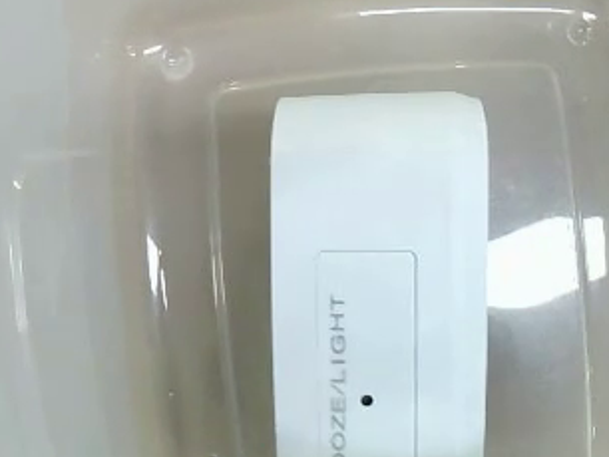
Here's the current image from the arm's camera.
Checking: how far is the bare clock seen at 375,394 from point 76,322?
8.8 cm

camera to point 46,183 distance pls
18.0 cm

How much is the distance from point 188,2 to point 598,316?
16.8 cm

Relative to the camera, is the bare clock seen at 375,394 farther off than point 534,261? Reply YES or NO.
NO

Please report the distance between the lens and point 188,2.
21.5 cm

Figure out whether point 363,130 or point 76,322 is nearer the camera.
Point 363,130

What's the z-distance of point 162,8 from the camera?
21.4 cm

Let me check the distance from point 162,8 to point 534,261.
14.4 cm

